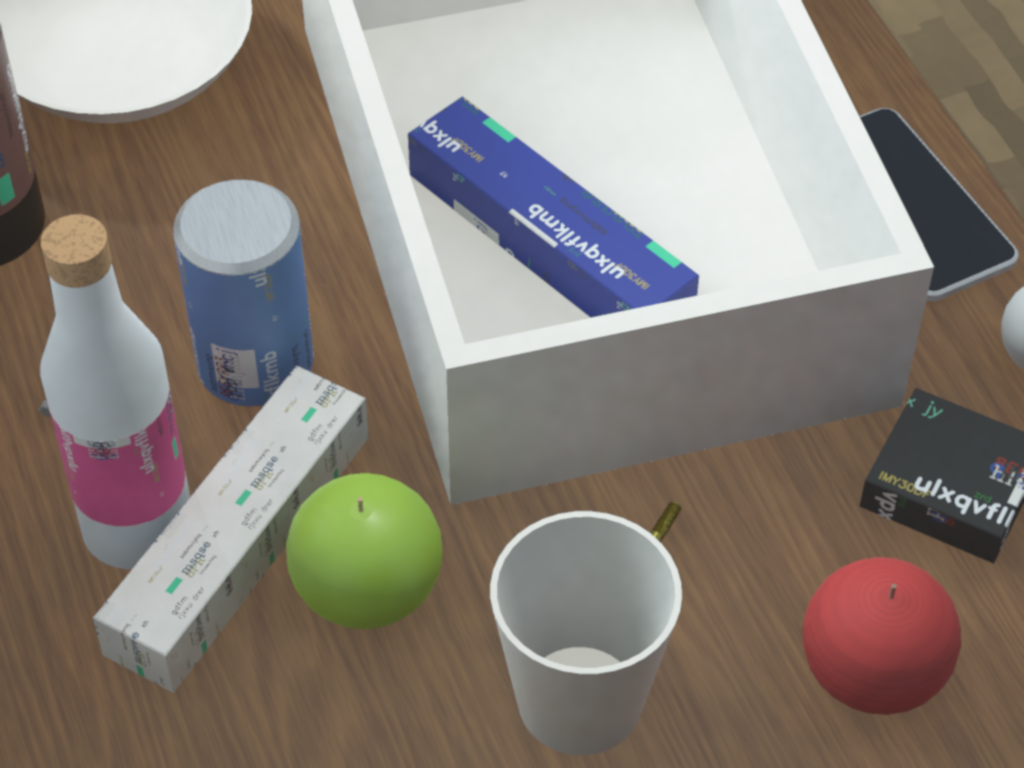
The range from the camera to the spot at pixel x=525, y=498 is 124 cm.
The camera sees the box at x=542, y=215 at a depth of 131 cm.
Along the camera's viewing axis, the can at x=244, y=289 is 120 cm out.
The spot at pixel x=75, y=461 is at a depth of 115 cm.
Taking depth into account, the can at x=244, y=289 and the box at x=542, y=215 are 20 cm apart.
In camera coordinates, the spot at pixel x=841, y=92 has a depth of 126 cm.
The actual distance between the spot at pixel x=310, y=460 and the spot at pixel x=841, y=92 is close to 35 cm.
